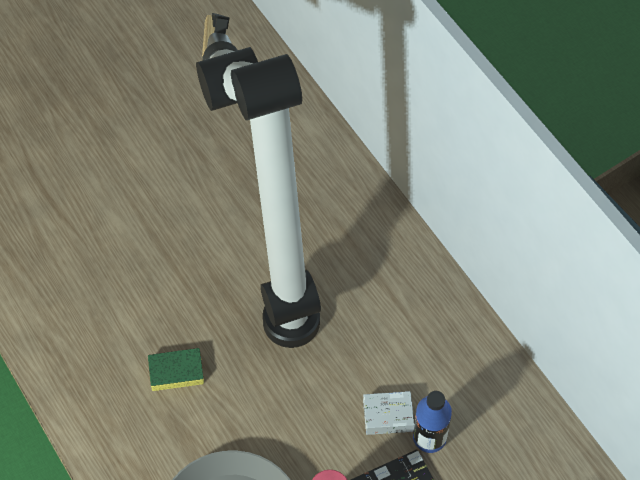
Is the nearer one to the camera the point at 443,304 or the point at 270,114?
the point at 270,114

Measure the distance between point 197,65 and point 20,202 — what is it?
68.9cm

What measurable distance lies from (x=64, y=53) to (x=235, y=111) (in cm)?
38.3

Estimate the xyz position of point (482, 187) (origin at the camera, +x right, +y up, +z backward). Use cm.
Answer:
(27.3, 8.8, -240.8)

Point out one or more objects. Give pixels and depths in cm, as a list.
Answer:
- box (388, 413): 248.3 cm

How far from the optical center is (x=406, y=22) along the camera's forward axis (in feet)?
7.76

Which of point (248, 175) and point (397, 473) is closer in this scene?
point (397, 473)

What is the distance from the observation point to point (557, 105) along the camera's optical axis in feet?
13.05

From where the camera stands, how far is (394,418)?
2.48 meters

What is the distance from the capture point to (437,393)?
236.3 cm

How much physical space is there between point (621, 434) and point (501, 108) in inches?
23.51

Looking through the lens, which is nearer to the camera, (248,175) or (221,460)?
(221,460)

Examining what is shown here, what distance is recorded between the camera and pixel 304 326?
2565 millimetres

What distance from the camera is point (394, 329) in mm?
2601

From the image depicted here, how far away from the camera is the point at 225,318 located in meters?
2.61

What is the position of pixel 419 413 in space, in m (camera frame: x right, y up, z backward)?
(0.166, -0.289, -2.390)

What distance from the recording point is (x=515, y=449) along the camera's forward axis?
2480mm

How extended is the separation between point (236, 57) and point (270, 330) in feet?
1.90
